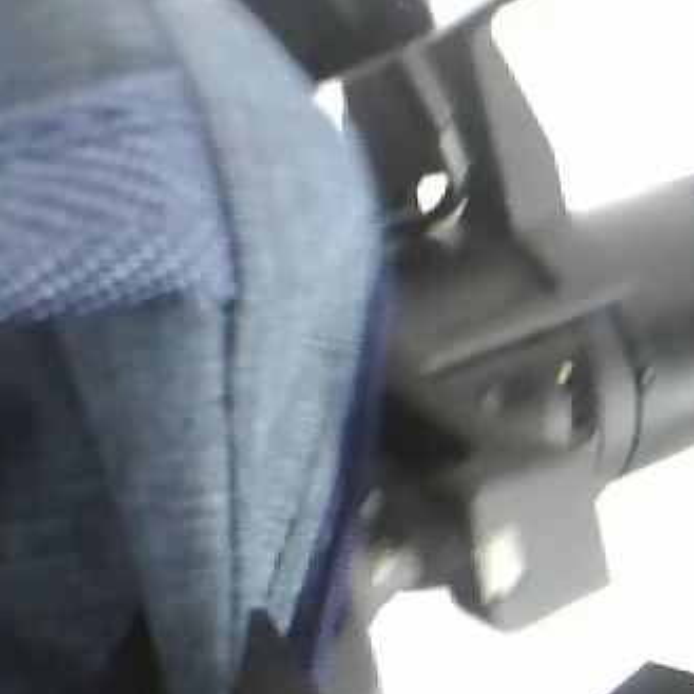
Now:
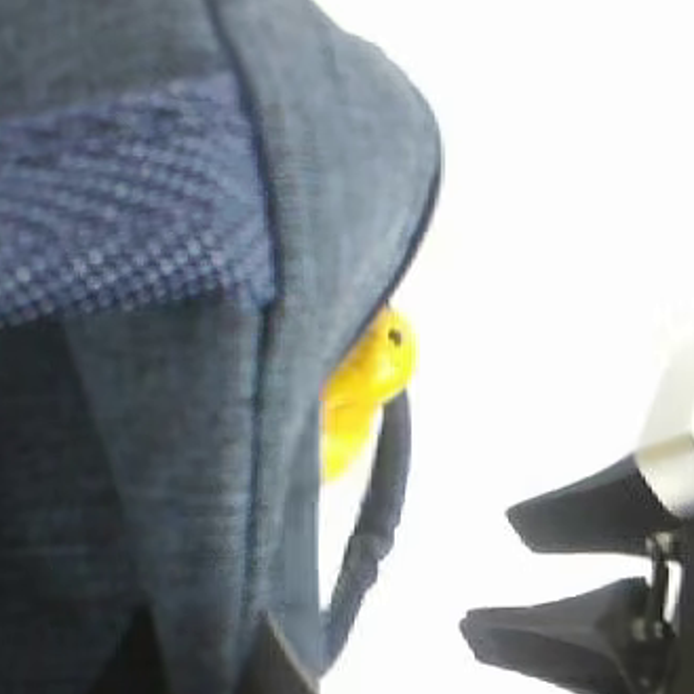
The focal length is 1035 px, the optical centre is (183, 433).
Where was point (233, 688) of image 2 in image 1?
on the gripper
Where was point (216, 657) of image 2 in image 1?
on the gripper
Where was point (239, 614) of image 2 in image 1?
moved
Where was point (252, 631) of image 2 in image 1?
on the gripper
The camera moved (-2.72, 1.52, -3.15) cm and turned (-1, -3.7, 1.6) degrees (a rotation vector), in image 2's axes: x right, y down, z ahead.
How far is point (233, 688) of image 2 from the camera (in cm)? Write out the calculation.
Same point in image 1: it moves with the camera, so can't triangulate
Depth by eye ~ 9.7 cm
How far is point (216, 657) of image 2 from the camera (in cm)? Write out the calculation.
Same point in image 1: it moves with the camera, so can't triangulate
Depth by eye ~ 10.5 cm
